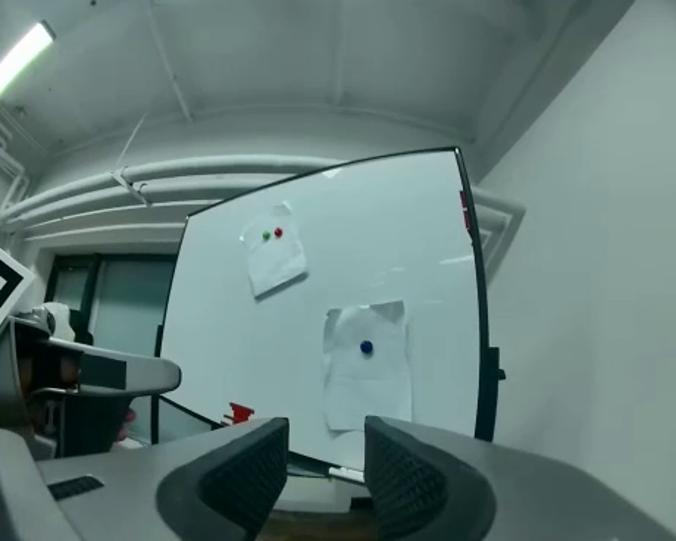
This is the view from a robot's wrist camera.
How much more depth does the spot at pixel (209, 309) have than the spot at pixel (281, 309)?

With the spot at pixel (281, 309) set to zero depth, the spot at pixel (209, 309) sits at 109 mm.

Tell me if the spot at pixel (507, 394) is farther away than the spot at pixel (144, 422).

No.

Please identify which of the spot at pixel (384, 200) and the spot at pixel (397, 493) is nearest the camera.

Looking at the spot at pixel (384, 200) and the spot at pixel (397, 493), what sits nearer the lens is the spot at pixel (397, 493).

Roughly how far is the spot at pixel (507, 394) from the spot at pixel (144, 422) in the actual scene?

The vector from the spot at pixel (507, 394) to the spot at pixel (144, 422) has a length of 2769 mm.

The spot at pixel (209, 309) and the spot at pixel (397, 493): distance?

distance from the spot at pixel (209, 309) to the spot at pixel (397, 493) is roughly 835 mm

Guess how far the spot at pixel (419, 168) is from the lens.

The distance between the lens and the spot at pixel (419, 168) is 638 mm.

